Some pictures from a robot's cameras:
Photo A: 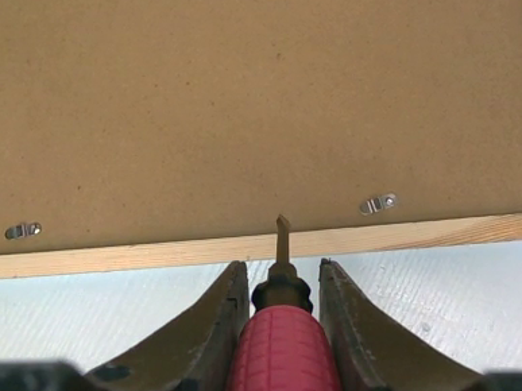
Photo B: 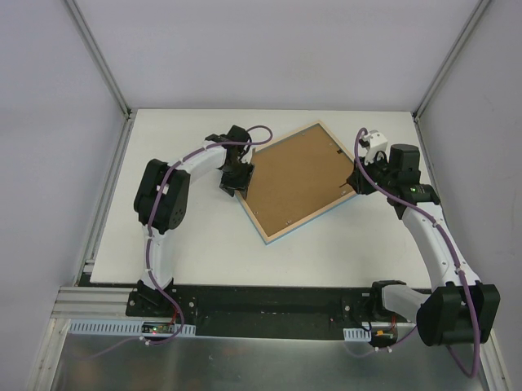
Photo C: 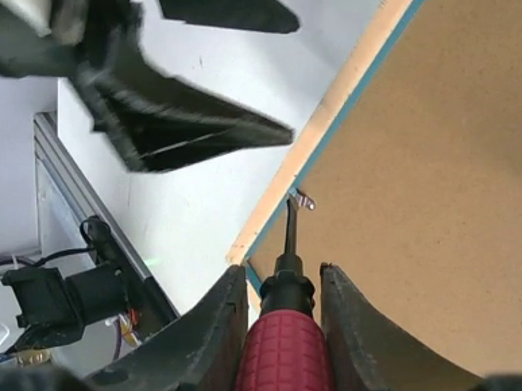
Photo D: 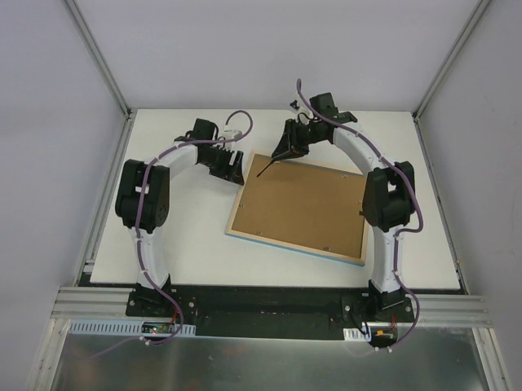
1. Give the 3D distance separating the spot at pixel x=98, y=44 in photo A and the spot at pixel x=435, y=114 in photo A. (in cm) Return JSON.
{"value_cm": 21.7}
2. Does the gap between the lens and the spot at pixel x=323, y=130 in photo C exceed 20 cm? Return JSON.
{"value": true}
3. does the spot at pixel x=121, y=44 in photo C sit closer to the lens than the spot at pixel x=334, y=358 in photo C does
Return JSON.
{"value": false}
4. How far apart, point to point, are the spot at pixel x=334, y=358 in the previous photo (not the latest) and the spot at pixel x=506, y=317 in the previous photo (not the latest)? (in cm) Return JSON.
{"value_cm": 17.8}
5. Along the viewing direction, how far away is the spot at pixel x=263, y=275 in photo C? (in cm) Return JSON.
{"value_cm": 40.3}
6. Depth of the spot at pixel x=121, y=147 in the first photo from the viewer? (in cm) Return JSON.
{"value_cm": 33.5}
